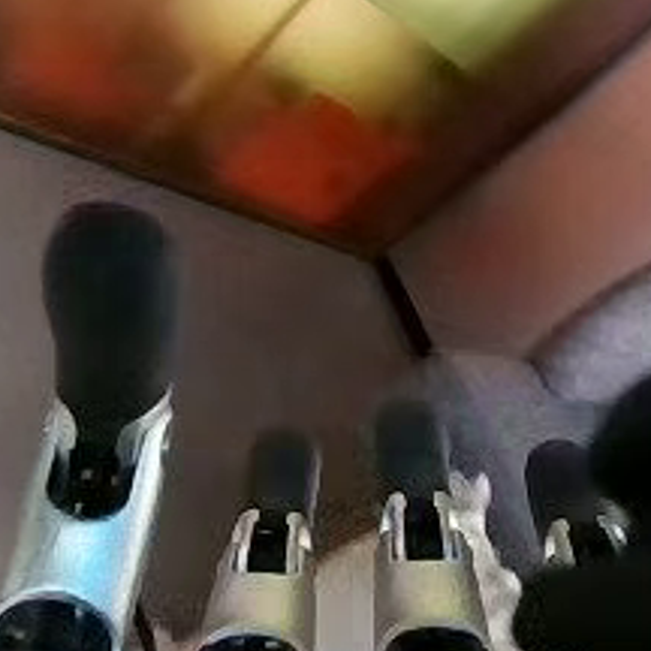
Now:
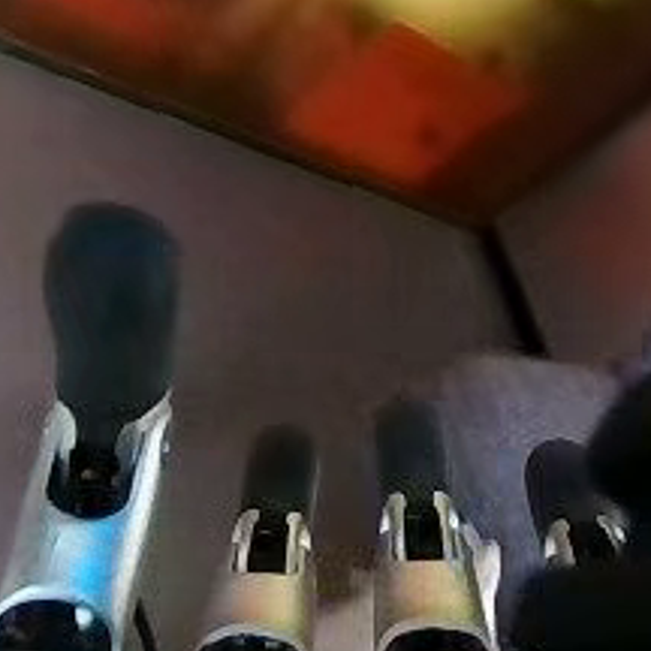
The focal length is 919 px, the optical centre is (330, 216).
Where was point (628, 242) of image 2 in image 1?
[497, 266]
